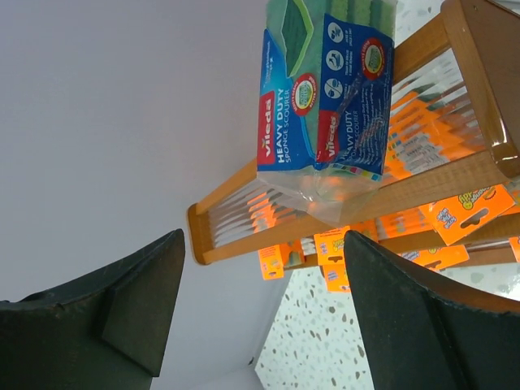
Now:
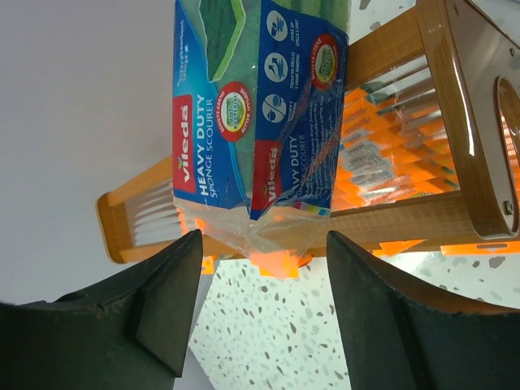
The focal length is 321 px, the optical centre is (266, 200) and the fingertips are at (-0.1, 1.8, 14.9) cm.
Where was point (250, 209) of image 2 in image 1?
[315, 163]
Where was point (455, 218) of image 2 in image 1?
[486, 169]
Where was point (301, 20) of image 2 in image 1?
[353, 28]
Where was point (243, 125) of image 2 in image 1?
[311, 102]
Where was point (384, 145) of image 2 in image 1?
[435, 134]
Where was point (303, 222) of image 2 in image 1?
[359, 186]
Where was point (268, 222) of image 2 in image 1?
[329, 181]
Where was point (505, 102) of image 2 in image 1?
out of view
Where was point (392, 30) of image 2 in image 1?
[427, 30]
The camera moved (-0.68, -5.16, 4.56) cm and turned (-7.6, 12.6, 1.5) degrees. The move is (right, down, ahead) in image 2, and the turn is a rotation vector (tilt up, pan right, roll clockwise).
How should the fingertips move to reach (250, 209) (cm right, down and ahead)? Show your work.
Match in image 1: (315, 163)
Lens distortion: small
With the camera's turn undone = (315, 163) rotated by (7.6, -12.6, -1.5) degrees = (243, 119)
Parallax in y = 119 - 209 = -90 px
Pixels from centre = 119 - 200 = -81 px
Depth = (focal length · move down - pixels from centre · move ahead) / parallax = (321 · (-5.16) - (-81) · 4.56) / (-90) = (-1656.36 - (-369.36)) / (-90) = -1287 / (-90) = 14.3 cm
Right of the camera = (x - centre x) · depth / focal length = (250 - 266) · 14.3 / 321 = -0.7 cm
Down from the camera = (y - centre y) · depth / focal length = (209 - 200) · 14.3 / 321 = 0.4 cm
Offset = (right, down, depth) - fingertips = (-0.7, 0.4, 14.3) - (-0.1, 1.8, 14.9) = (-0.6, -1.4, -0.6) cm
Between the fingers? maybe
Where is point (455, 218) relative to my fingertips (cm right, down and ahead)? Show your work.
Match in image 1: (486, 169)
Lens distortion: small
With the camera's turn undone = (486, 169) rotated by (7.6, -12.6, -1.5) degrees = (397, 127)
Parallax in y = 127 - 218 = -91 px
Pixels from centre = 127 - 200 = -73 px
Depth = (focal length · move down - pixels from centre · move ahead) / parallax = (321 · (-5.16) - (-73) · 4.56) / (-91) = (-1656.36 - (-332.88)) / (-91) = -1323.48 / (-91) = 14.5 cm
Right of the camera = (x - centre x) · depth / focal length = (455 - 266) · 14.5 / 321 = 8.5 cm
Down from the camera = (y - centre y) · depth / focal length = (218 - 200) · 14.5 / 321 = 0.8 cm
Offset = (right, down, depth) - fingertips = (8.5, 0.8, 14.5) - (-0.1, 1.8, 14.9) = (8.6, -1.0, -0.4) cm
Between the fingers? no
